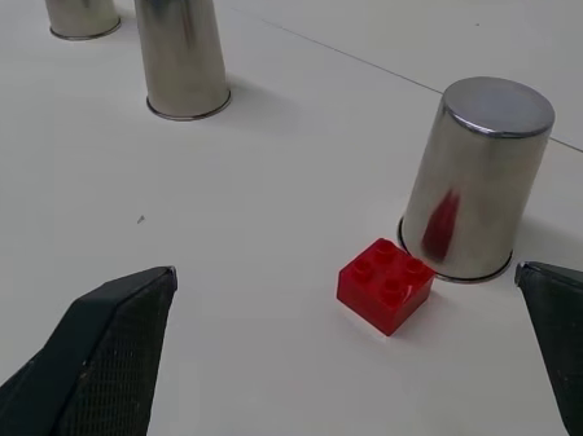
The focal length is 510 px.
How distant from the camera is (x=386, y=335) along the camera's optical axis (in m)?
0.20

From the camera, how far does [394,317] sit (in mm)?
193

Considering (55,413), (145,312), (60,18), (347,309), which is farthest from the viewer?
(60,18)

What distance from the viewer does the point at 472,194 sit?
0.648 feet

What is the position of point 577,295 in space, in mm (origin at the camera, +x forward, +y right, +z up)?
(82, 47, -13)

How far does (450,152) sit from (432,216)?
30mm

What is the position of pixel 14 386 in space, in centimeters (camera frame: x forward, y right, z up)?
(6.2, -3.4, -2.1)

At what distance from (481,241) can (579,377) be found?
13.4cm

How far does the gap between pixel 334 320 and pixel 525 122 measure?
4.13 inches

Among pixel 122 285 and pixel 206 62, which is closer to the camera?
pixel 122 285

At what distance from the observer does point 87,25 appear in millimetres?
389

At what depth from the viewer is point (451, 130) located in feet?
0.63

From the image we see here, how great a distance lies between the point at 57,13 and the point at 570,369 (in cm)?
41.1

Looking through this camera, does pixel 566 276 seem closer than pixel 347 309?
Yes

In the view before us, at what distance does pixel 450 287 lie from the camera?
0.724 ft

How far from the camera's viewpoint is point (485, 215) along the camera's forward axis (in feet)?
0.66

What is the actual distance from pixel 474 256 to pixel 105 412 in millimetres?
180

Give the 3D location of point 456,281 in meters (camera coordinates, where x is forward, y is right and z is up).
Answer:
(0.222, 0.072, -0.028)

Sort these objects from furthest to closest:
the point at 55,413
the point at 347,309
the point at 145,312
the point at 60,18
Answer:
the point at 60,18
the point at 347,309
the point at 145,312
the point at 55,413

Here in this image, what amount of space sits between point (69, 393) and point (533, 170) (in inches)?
7.30

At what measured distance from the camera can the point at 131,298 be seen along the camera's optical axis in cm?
8.0

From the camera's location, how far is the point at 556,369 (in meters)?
0.09

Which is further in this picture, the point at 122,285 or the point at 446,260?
the point at 446,260
